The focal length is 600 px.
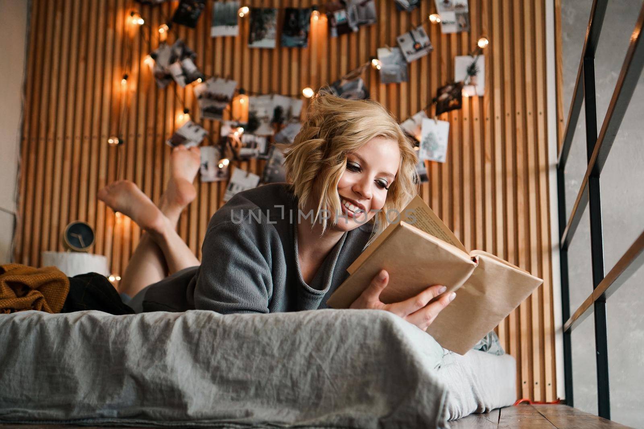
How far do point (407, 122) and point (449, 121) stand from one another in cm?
21

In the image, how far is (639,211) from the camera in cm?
262

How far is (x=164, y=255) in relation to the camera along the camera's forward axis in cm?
237

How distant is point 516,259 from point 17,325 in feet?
7.64

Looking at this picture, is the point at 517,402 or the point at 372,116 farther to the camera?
the point at 517,402

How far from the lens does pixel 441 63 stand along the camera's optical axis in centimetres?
303

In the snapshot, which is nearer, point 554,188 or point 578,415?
point 578,415

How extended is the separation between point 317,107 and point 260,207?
33 cm

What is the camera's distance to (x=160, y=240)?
234cm

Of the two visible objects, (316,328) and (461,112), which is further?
(461,112)

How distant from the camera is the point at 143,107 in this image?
129 inches

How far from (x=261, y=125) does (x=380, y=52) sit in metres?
0.73

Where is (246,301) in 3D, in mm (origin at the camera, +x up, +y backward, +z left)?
(-186, -1275, 161)

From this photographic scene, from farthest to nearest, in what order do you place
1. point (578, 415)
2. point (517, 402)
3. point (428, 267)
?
point (517, 402)
point (578, 415)
point (428, 267)

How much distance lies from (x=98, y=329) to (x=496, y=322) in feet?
2.43

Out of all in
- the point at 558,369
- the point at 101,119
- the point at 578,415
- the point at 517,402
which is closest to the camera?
the point at 578,415

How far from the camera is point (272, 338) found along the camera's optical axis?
2.78ft

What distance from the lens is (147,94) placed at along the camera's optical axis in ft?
10.8

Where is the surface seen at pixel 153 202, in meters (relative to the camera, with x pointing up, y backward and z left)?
(0.07, -3.23, 0.91)

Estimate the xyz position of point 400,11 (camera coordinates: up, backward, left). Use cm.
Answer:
(106, -310, -41)

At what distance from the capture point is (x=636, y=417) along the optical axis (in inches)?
97.0

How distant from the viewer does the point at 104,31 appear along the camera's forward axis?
11.0 ft

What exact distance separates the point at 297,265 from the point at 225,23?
2.17 meters
